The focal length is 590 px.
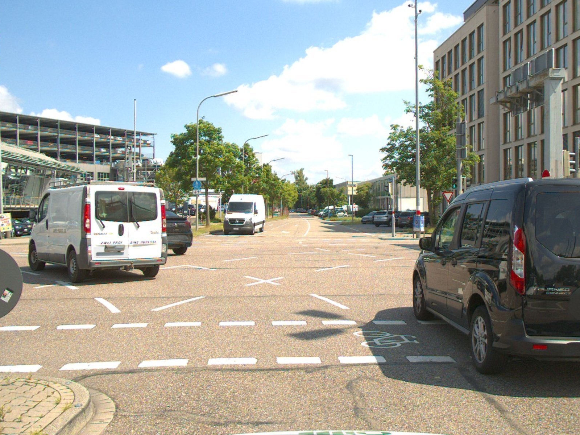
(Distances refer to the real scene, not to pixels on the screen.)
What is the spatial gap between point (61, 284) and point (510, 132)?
5343cm

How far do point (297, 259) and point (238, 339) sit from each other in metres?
10.1

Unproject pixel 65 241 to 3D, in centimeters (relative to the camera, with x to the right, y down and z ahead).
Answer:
(-485, 49, 1289)

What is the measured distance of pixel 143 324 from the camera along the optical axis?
313 inches

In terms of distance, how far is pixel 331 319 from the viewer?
8230 millimetres

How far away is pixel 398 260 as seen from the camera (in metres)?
16.6

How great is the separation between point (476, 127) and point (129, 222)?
6102cm

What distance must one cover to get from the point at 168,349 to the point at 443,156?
41.9 metres

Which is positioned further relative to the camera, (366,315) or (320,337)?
(366,315)

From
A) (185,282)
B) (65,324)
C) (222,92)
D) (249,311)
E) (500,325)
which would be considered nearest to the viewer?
(500,325)

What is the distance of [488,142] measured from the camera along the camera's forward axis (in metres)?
64.0

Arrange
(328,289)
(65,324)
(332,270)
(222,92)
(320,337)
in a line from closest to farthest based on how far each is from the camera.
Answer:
(320,337), (65,324), (328,289), (332,270), (222,92)

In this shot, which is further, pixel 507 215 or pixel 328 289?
pixel 328 289

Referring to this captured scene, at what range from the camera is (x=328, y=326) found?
7852mm

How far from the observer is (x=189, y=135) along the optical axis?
43387 mm

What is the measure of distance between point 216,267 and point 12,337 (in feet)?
25.6

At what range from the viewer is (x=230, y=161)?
4286cm

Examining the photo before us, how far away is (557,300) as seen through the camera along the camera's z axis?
4643 millimetres

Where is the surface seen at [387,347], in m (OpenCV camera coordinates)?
(1.11, 1.41, 6.67)

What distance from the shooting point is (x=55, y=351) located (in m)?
6.65

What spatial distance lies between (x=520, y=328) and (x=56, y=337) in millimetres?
5442

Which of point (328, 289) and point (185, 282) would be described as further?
point (185, 282)

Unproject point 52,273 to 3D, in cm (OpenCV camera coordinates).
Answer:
(-559, 126, 1401)
